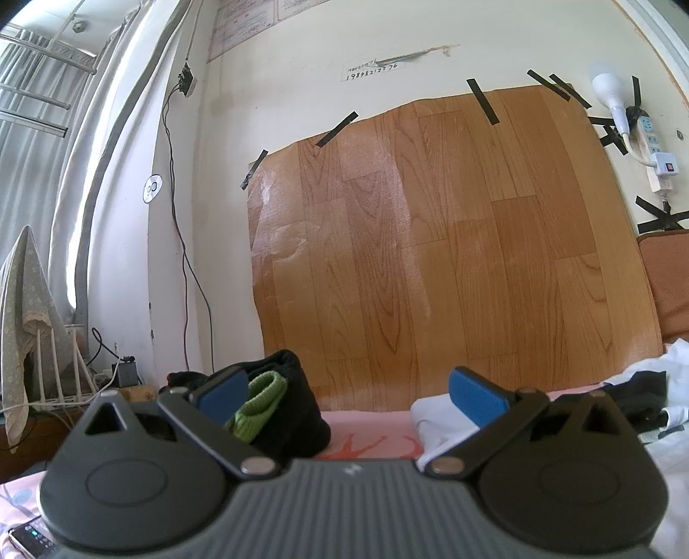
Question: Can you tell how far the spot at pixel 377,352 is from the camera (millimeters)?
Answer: ~496 mm

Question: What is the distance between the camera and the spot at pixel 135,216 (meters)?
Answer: ~0.496 m

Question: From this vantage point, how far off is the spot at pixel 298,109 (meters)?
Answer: ~0.520 m

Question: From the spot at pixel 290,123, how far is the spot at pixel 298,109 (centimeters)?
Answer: ~3.3 cm

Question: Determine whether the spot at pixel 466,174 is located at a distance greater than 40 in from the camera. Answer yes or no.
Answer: No

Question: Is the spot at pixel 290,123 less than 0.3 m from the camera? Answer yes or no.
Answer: No

